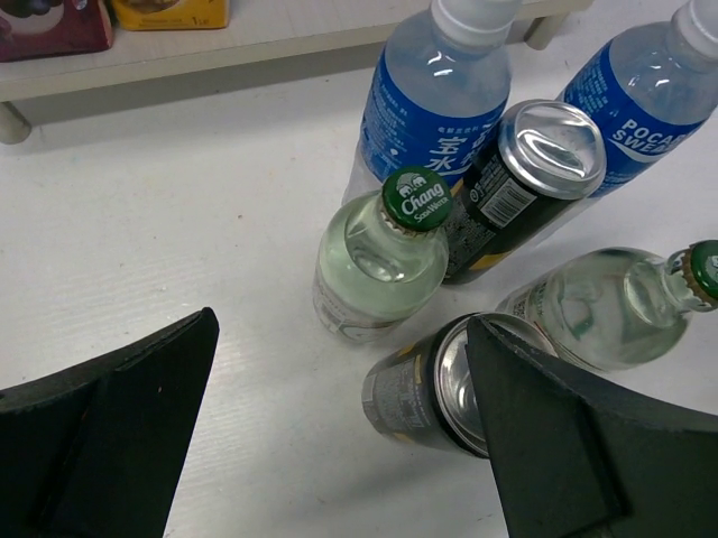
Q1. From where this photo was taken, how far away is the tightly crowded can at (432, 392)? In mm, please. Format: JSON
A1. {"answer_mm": 165}

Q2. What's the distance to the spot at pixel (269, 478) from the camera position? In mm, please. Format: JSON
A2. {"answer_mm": 277}

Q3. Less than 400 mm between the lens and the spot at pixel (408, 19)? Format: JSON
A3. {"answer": true}

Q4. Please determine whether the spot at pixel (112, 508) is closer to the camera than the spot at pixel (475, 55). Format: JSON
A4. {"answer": true}

